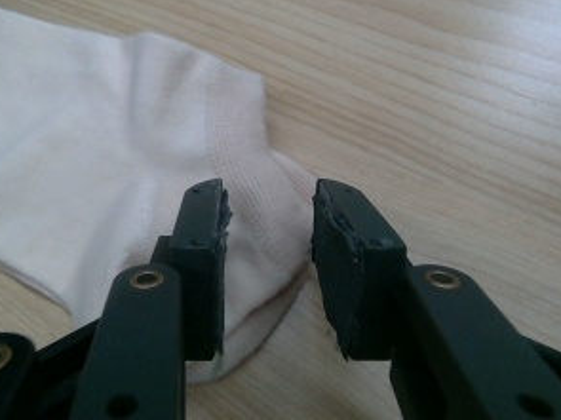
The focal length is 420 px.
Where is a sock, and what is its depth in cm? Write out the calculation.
Location: (31, 139)
Opposite edges: (12, 274), (126, 38)
Size in the image = sqrt((126 - 12)**2 + (274 - 38)**2) = 262 px
True size ~ 7.9 cm
Depth = focal length * true size / size in the image = 420 * 7.9 / 262 = 12.7 cm
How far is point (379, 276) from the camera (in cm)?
7.0
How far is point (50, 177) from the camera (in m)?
0.11
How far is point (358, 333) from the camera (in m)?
0.07
